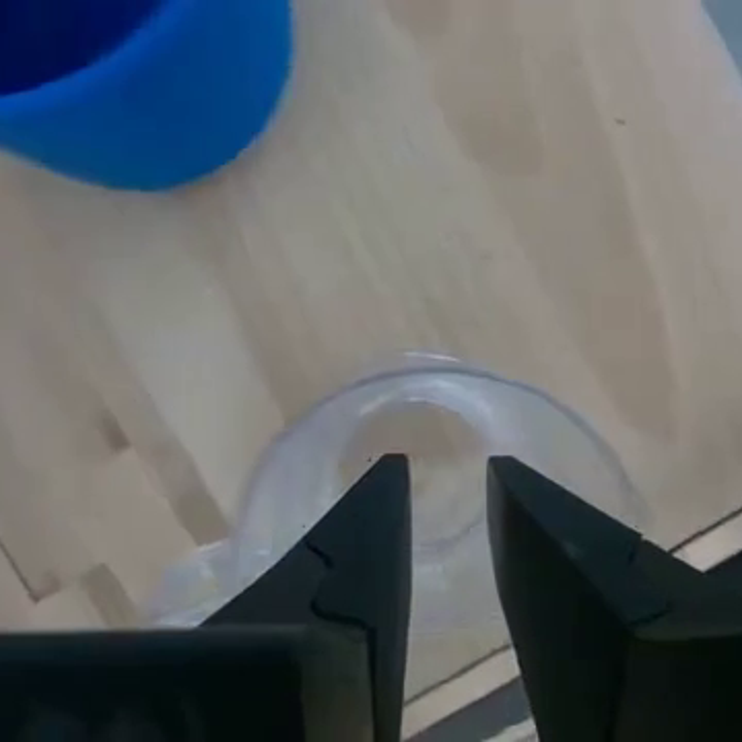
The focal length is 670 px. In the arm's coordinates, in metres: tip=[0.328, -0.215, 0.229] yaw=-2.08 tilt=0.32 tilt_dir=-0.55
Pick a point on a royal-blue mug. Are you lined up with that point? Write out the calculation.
Royal-blue mug: pixel (122, 89)
Where the gripper would land: (432, 420)
Gap right in the picture: about -0.056 m
Gap up in the picture: about 0.063 m
Picture right, in the arm's axes = (cos(yaw), sin(yaw)) = (cos(-2.08), sin(-2.08)) = (-0.487, -0.873)
Picture up, in the arm's axes = (-sin(yaw), cos(yaw)) = (0.873, -0.487)
Move = gap right * picture right + gap up * picture up = -0.056 * (-0.487, -0.873) + 0.063 * (0.873, -0.487) = (0.082, 0.018) m
Target = tip + move = (0.328, -0.215) + (0.082, 0.018) = (0.410, -0.197) m
Length of the move = sqrt(0.082^2 + 0.018^2) = 0.084 m
Lined up (within 0.02 m)? 0.084 >= 0.02, so no
